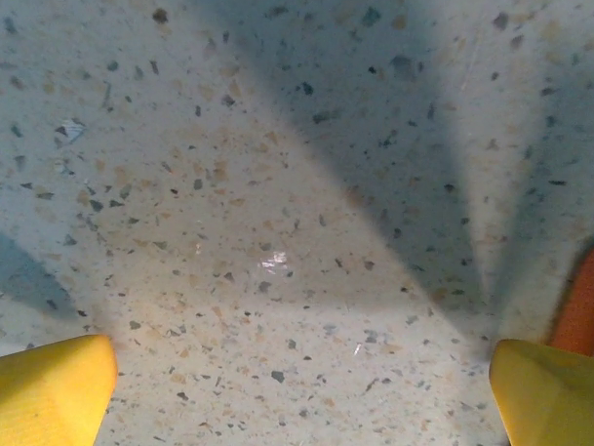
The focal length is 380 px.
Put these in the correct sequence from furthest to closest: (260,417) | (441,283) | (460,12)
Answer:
(260,417) > (441,283) > (460,12)

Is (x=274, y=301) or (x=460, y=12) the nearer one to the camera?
(x=460, y=12)

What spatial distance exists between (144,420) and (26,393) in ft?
0.171

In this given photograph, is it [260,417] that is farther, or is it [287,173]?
[260,417]

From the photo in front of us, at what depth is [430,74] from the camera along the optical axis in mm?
67

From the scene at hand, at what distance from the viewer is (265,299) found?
0.089m

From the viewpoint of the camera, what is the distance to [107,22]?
0.064 meters

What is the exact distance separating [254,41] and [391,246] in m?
0.049

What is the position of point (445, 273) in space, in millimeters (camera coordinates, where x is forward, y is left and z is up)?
(85, -33, -11)

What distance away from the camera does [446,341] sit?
9.3cm

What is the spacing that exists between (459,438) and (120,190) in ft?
0.371

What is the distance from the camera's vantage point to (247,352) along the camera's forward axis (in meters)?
0.097

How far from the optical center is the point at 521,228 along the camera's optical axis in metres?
0.079

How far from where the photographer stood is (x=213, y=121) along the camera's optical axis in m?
0.071

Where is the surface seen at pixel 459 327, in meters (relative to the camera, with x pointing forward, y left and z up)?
(0.092, -0.039, -0.025)

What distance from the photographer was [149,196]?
78 mm

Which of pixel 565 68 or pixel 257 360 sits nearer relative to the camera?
pixel 565 68

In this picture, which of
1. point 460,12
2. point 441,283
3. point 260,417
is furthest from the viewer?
point 260,417

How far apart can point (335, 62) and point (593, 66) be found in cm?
4.5

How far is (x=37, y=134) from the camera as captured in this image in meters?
0.073

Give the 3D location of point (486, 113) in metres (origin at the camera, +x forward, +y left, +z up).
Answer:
(0.069, -0.035, 0.020)

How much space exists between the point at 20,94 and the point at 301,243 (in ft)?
0.200

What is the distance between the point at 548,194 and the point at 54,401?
0.347 ft
